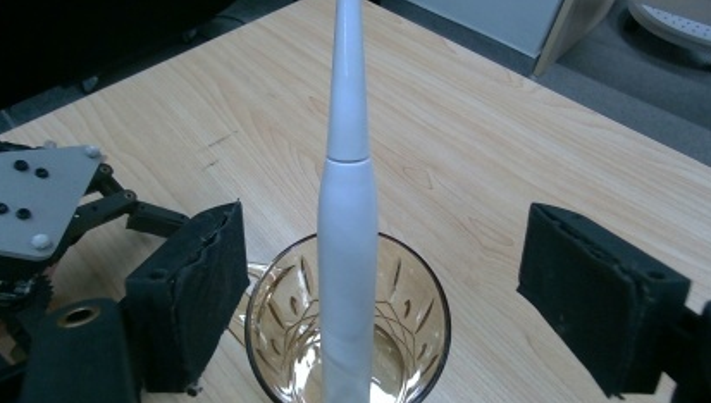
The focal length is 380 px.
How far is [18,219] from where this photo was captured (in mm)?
142

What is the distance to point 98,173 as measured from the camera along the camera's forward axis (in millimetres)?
232

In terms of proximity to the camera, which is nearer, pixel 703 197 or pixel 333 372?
pixel 333 372

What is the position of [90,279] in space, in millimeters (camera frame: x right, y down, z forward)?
(-183, 54, 254)

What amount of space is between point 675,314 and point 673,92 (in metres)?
1.626

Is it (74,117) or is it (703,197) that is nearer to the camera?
(703,197)

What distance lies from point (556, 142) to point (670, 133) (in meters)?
1.147

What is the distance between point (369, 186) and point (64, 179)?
5.22 inches

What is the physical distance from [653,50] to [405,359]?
5.701 feet

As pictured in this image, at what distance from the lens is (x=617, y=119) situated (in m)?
1.189

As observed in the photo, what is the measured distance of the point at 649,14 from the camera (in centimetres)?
133.9

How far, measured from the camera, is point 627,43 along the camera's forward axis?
142.6 centimetres

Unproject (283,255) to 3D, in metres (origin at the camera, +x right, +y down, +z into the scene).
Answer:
(-0.031, 0.023, 0.160)

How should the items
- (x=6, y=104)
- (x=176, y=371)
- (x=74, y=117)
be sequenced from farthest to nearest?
1. (x=6, y=104)
2. (x=74, y=117)
3. (x=176, y=371)

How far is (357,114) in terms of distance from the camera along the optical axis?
0.124 m

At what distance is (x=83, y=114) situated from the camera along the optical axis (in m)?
0.353

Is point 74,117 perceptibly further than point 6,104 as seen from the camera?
No

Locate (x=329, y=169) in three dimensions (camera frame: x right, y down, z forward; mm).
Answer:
(-9, -11, 132)

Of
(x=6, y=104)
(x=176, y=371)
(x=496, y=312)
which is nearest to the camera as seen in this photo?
(x=176, y=371)

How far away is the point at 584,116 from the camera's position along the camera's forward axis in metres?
0.354

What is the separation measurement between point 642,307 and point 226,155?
1.021ft

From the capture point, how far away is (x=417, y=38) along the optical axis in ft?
1.410

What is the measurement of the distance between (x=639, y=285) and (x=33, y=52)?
147.4 cm
